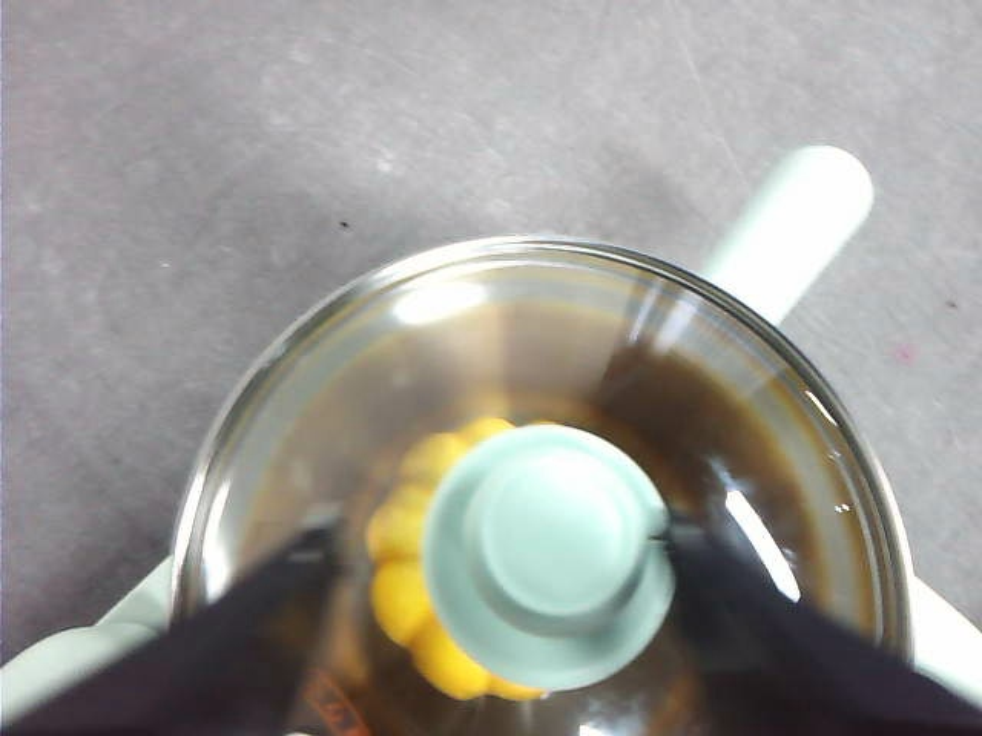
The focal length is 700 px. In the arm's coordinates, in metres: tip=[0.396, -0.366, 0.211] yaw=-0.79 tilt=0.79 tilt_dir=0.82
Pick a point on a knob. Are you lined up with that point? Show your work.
Knob: at (551, 552)
Where the gripper would land, going straight down: (508, 536)
Error right in the image: about 0.008 m
Error up in the image: about -0.003 m
Image right, in the arm's axes = (cos(yaw), sin(yaw)) = (cos(-0.79), sin(-0.79)) = (0.704, -0.710)
Image up, in the arm's axes = (-sin(yaw), cos(yaw)) = (0.710, 0.704)
Move = error right * image right + error up * image up = 0.008 * (0.704, -0.710) + (-0.003) * (0.710, 0.704) = (0.004, -0.008) m
Goal = tip + move = (0.396, -0.366) + (0.004, -0.008) = (0.400, -0.374) m
Distance to move = sqrt(0.004^2 + (-0.008)^2) = 0.009 m
Lined up (within 0.02 m)? 0.009 < 0.02, so yes
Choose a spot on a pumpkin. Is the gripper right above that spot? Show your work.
Pumpkin: at (401, 591)
Where the gripper would land, going straight down: (508, 536)
Error right in the image: about -0.025 m
Error up in the image: about -0.004 m
Image right, in the arm's axes = (cos(yaw), sin(yaw)) = (cos(-0.79), sin(-0.79)) = (0.704, -0.710)
Image up, in the arm's axes = (-sin(yaw), cos(yaw)) = (0.710, 0.704)
Move = error right * image right + error up * image up = -0.025 * (0.704, -0.710) + (-0.004) * (0.710, 0.704) = (-0.020, 0.015) m
Goal = tip + move = (0.396, -0.366) + (-0.020, 0.015) = (0.376, -0.351) m
Distance to move = sqrt((-0.020)^2 + 0.015^2) = 0.025 m
Lined up (within 0.02 m)? 0.025 >= 0.02, so no
